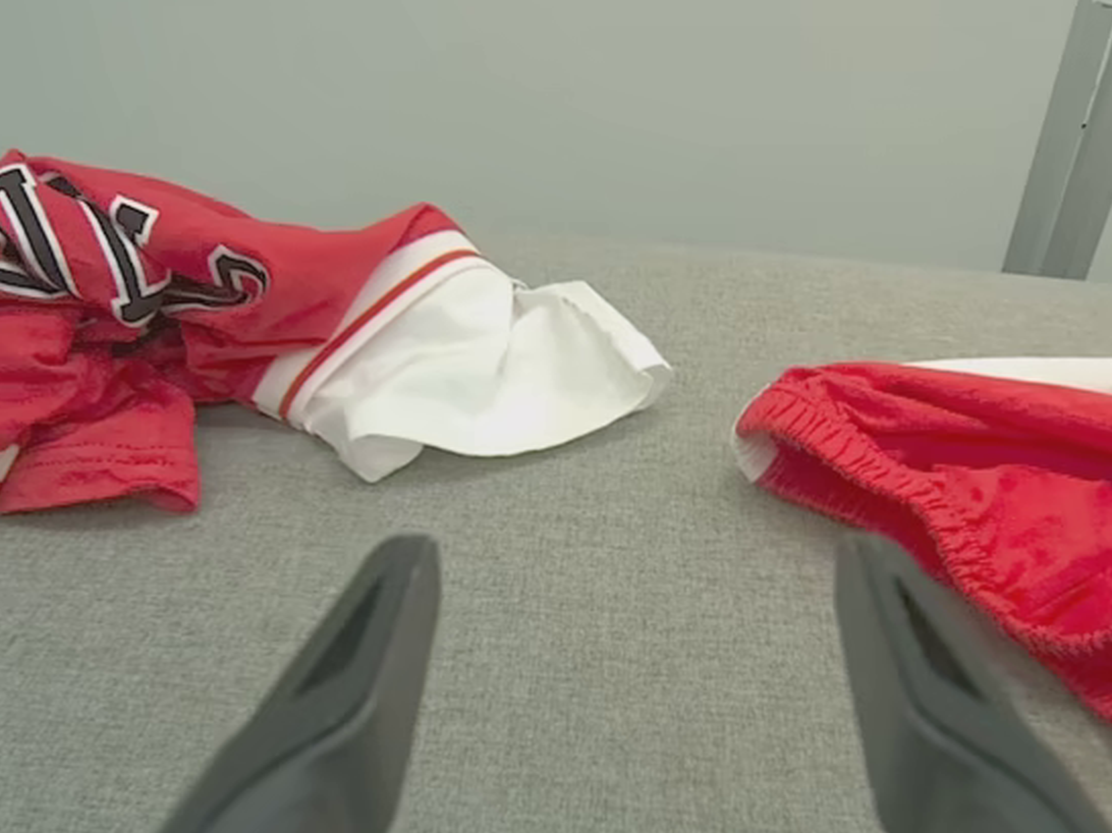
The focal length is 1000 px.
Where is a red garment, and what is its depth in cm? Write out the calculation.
Position in the image: (76, 302)
Edge pixels: (126, 494), (166, 183)
Apparent size = sqrt((166 - 126)**2 + (494 - 183)**2) = 314 px
True size ~ 9.3 cm
Distance from the camera = focal length * true size / apparent size = 1000 * 9.3 / 314 = 29.6 cm
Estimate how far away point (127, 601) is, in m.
0.264
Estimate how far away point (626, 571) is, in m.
0.282
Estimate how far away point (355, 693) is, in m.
0.084
